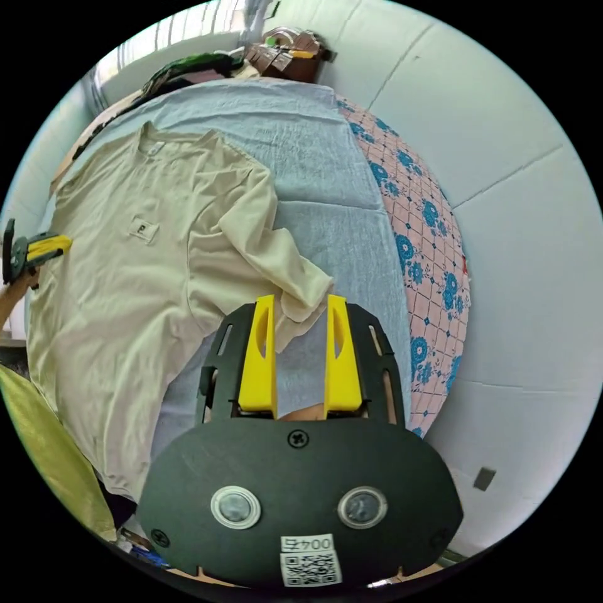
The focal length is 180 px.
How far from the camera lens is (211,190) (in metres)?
0.24

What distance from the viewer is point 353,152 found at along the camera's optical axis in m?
0.32

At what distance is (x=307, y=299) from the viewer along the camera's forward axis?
0.783 ft

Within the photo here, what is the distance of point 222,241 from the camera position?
23.7 cm

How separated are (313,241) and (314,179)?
0.14 metres

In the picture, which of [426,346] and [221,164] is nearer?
[221,164]

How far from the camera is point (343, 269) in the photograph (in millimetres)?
281

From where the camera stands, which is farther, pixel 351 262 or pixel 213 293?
pixel 351 262

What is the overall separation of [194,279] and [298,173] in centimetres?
27.2

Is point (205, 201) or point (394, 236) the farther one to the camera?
point (394, 236)

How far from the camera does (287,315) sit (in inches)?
9.37

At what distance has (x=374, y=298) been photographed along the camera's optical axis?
11.32 inches

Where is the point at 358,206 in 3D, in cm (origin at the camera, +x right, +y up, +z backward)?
(11.0, 19.2, -30.1)

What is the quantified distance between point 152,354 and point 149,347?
0.01 m

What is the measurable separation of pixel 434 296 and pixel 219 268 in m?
0.43

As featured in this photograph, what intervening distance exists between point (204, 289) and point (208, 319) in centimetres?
4.3

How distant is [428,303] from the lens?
32.4cm

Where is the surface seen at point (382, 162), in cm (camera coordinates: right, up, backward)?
(21.8, 38.4, -34.9)

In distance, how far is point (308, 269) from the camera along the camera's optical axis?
25.6 cm

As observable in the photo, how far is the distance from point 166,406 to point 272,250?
11.60 inches

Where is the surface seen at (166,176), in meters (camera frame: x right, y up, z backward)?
(-0.270, 0.257, -0.228)
